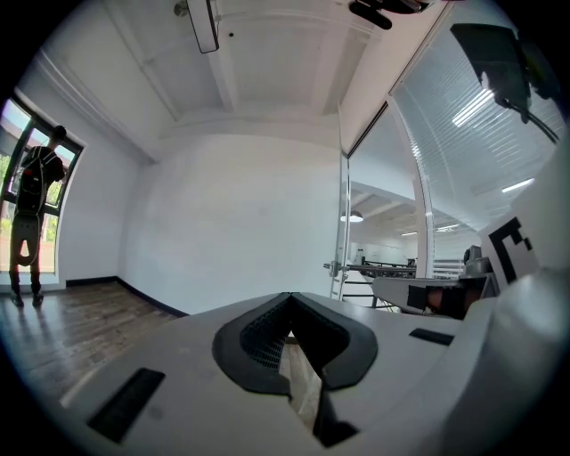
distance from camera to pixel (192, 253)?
Approx. 134.7 centimetres.
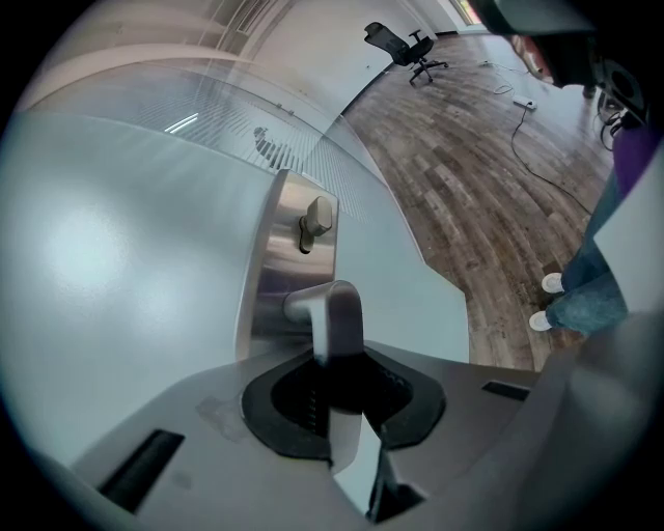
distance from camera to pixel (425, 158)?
Approx. 114.9 centimetres.
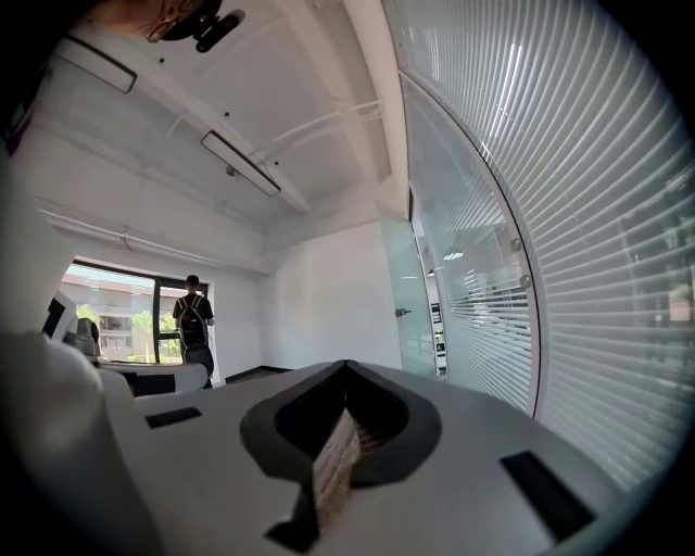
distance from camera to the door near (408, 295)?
Approx. 177.8 centimetres.
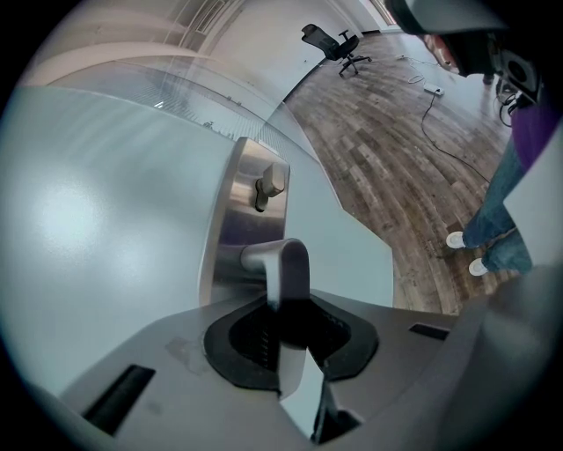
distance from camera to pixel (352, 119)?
Approx. 126.5 centimetres.
